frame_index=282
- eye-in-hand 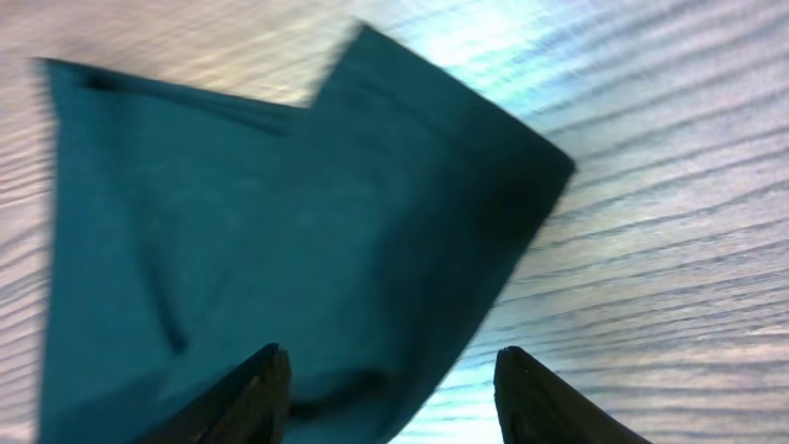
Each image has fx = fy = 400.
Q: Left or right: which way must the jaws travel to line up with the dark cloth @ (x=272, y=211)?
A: Left
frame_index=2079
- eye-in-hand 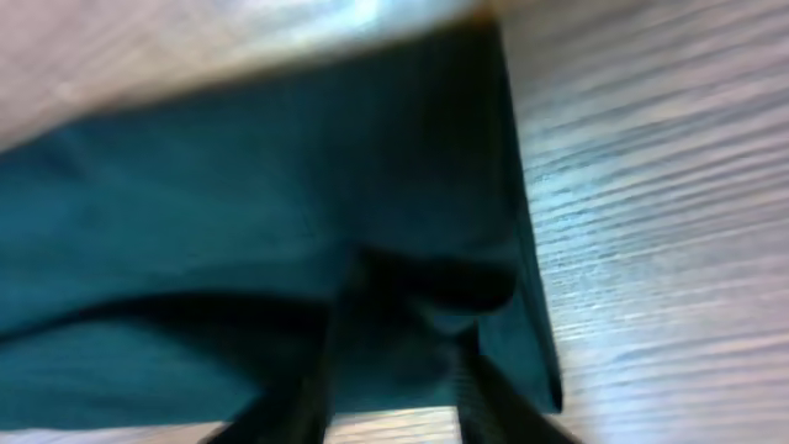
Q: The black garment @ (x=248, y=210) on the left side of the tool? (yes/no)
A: Yes
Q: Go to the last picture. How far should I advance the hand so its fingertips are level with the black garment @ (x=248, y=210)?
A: 51 mm
